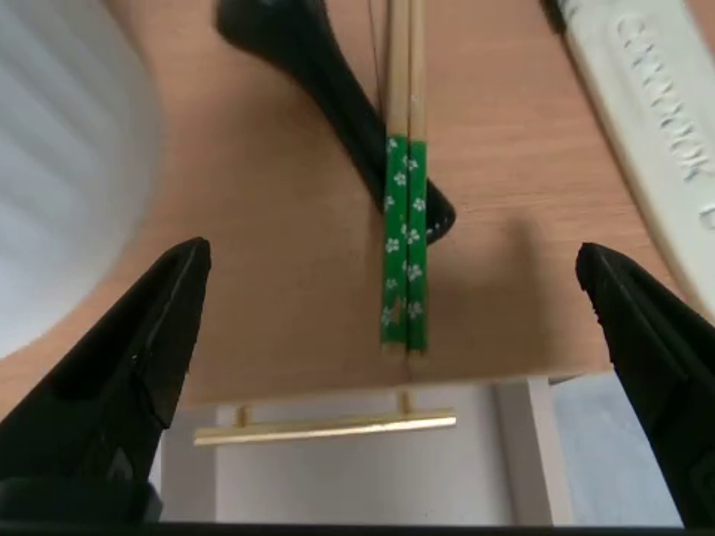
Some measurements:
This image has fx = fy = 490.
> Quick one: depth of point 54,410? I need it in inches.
2.8 in.
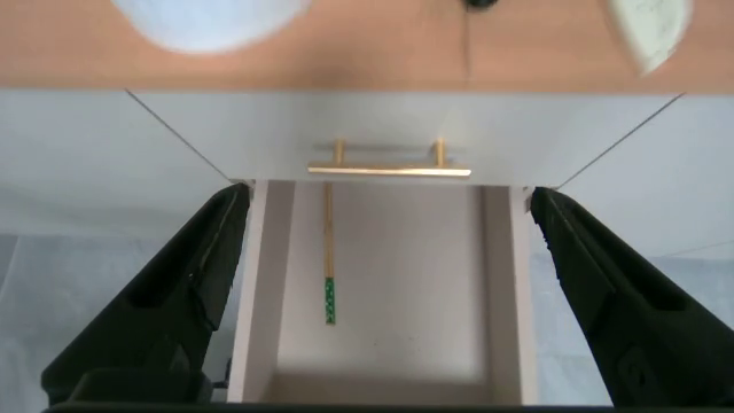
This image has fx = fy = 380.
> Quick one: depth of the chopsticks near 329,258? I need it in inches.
24.2 in.
